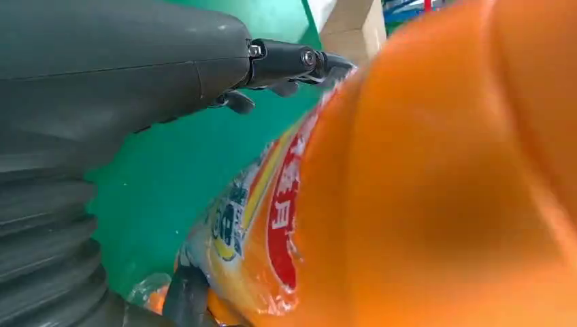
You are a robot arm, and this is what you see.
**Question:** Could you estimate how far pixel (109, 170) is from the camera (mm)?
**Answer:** 320 mm, roughly.

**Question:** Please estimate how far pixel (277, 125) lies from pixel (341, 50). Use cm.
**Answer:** 31.5 cm

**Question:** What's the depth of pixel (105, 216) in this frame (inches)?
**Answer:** The depth is 12.6 in.

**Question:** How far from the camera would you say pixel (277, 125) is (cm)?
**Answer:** I'd estimate 61.4 cm.

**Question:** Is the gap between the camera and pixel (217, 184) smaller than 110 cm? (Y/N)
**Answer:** Y

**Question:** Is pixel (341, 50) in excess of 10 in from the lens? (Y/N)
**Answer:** Y

